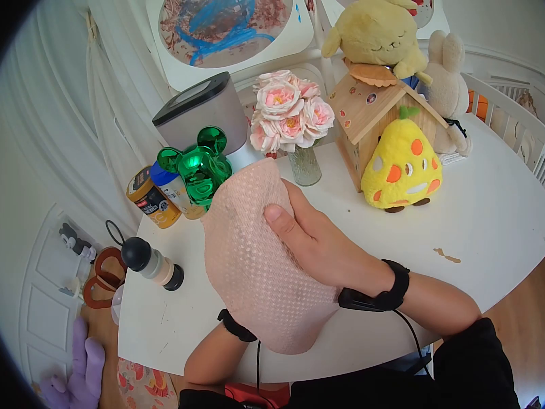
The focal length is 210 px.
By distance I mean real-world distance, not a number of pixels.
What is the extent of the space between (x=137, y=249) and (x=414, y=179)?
0.589 metres

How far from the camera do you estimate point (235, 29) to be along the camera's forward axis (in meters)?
0.431

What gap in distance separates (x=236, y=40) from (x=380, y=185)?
0.535 metres

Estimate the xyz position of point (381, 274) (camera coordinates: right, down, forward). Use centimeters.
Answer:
(11.1, 7.4, 18.9)

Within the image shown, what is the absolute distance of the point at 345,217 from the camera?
454 mm

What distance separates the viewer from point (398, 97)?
0.937ft

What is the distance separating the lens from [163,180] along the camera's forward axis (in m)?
0.500

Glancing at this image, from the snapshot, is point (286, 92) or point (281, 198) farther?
point (286, 92)

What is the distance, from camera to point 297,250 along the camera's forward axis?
19.6 cm

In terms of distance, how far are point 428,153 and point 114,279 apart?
98.15 inches

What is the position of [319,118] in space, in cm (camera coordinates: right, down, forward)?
(9.1, -17.1, 38.6)

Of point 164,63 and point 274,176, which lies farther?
point 164,63

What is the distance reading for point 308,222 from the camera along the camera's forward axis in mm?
214

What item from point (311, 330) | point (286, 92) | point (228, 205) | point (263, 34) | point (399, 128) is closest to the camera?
point (228, 205)

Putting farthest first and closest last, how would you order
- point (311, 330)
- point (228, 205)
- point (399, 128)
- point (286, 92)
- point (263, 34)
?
1. point (263, 34)
2. point (286, 92)
3. point (399, 128)
4. point (311, 330)
5. point (228, 205)

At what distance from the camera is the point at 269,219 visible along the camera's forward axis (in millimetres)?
209

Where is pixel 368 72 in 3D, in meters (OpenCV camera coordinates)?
(0.168, -0.238, 0.294)

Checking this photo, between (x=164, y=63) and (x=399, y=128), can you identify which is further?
(x=164, y=63)

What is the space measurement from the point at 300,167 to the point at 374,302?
36.2 centimetres

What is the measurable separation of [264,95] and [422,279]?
394 millimetres

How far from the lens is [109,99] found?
695 millimetres

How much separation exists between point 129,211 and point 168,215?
676mm

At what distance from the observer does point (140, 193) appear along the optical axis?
0.520m
